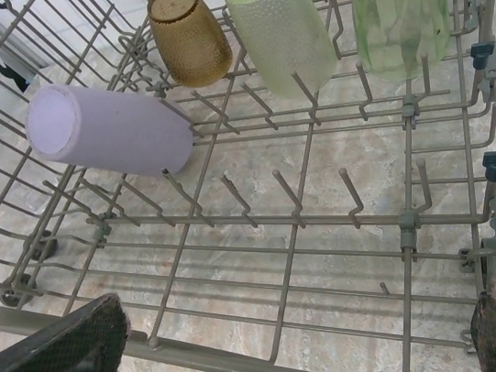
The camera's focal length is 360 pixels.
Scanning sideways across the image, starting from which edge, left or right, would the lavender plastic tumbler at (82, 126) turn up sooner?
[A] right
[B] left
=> [B] left
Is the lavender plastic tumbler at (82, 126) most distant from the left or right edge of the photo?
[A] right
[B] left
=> [A] right
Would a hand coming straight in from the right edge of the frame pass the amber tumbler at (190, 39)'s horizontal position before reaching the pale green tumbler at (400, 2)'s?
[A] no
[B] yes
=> [A] no
